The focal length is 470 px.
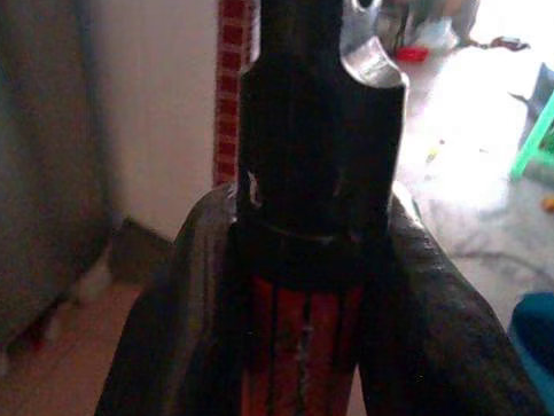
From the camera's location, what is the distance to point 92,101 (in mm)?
967

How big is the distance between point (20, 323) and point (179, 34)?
64.2cm

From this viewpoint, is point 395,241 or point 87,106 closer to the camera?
point 395,241

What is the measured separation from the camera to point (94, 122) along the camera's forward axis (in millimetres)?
988

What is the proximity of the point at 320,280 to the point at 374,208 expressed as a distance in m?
0.01

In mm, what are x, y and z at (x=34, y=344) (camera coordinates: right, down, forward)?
(-507, 285, 983)

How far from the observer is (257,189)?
0.07 meters

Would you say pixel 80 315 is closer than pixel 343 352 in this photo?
No

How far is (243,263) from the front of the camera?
0.07 metres

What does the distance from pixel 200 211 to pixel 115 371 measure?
2.8 cm

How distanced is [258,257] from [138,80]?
1.00 m

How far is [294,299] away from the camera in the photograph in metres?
0.07

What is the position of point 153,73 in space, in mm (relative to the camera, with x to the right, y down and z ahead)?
(-261, -283, 965)

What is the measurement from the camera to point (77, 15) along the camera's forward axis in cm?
87.2

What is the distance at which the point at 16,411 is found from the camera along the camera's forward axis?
0.88 m

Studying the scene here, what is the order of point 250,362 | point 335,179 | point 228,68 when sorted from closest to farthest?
1. point 335,179
2. point 250,362
3. point 228,68

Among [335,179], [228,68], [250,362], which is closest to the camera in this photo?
[335,179]

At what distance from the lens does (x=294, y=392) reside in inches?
3.20

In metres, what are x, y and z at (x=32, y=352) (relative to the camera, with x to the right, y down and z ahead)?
(-0.504, 0.297, 0.969)

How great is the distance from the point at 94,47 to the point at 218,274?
3.392 feet

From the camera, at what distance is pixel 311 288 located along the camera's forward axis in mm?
68

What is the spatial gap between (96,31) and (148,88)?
6.12 inches
